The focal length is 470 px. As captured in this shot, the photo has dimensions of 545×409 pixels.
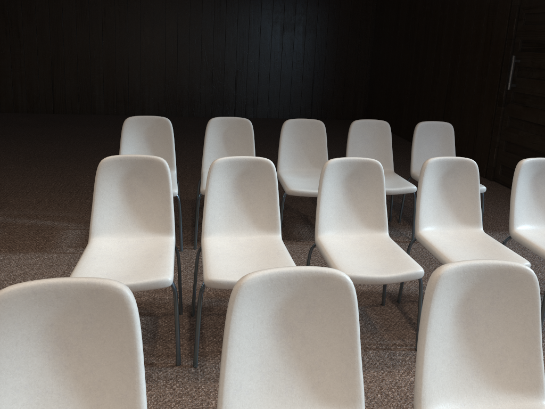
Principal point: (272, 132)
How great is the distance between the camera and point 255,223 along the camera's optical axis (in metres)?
2.56

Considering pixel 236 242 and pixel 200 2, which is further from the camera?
pixel 200 2

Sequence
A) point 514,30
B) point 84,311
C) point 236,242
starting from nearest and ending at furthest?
point 84,311 < point 236,242 < point 514,30

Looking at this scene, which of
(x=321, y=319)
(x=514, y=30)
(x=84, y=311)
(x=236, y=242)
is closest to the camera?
(x=84, y=311)

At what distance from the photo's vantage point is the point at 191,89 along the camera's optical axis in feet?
28.2

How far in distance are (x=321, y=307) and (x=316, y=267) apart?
0.12 metres

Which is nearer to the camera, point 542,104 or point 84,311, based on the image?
point 84,311

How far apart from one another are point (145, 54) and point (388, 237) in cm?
671

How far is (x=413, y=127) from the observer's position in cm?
739

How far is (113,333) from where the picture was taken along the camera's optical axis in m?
1.24

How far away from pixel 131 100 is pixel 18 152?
2.93 meters

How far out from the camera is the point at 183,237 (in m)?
3.57

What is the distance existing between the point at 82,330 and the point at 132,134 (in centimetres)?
244

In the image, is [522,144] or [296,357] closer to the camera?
[296,357]

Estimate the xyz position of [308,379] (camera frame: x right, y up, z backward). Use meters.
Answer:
(0.11, -0.73, -1.37)

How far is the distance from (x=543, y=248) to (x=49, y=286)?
2.50 m

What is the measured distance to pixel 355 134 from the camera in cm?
392

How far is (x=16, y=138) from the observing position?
6.35 meters

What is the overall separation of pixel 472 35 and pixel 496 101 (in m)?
0.97

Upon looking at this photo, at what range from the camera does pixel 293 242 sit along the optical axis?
3589 mm

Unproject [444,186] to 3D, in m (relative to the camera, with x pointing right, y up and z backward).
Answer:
(1.03, -0.32, -2.79)

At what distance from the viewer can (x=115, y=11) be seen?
8.10 meters

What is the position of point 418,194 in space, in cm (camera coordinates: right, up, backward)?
(85, -36, -272)
